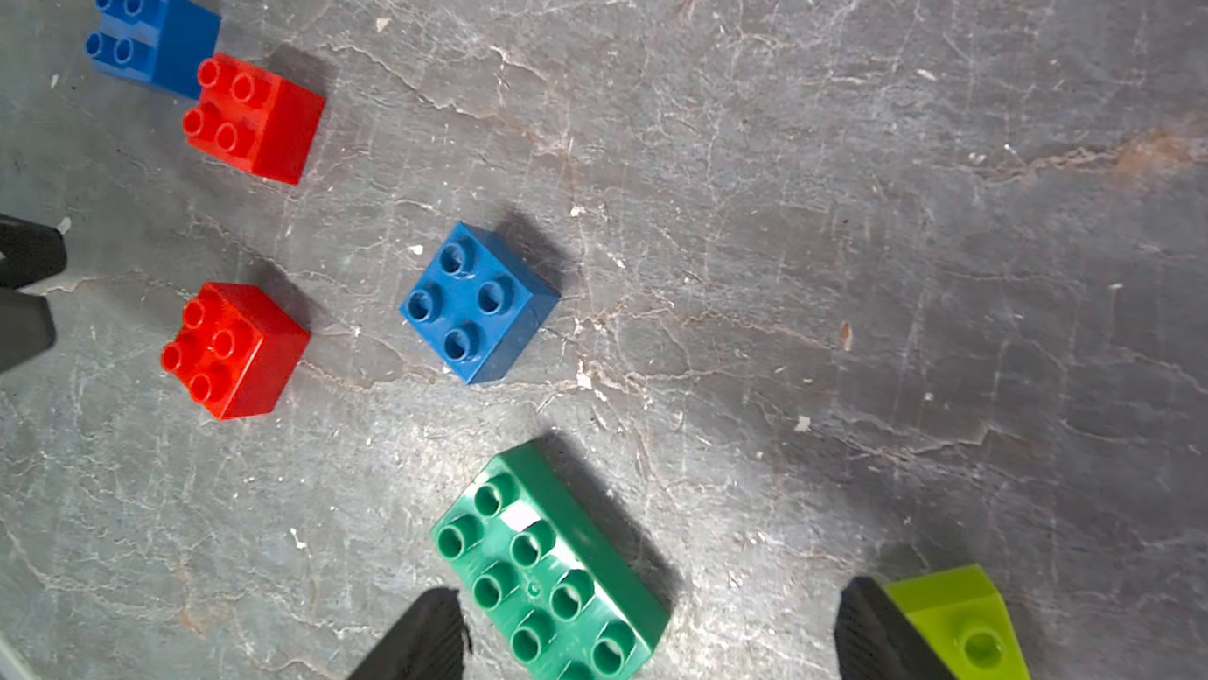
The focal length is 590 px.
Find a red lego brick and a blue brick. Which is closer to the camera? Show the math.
Red lego brick: at (233, 354), depth ~ 19.3 cm
Blue brick: at (478, 304), depth ~ 16.4 cm
Compare the depths: 16.4 < 19.3
Closer: blue brick
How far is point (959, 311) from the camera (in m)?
0.151
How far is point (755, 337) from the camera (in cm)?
16.5
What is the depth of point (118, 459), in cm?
22.9
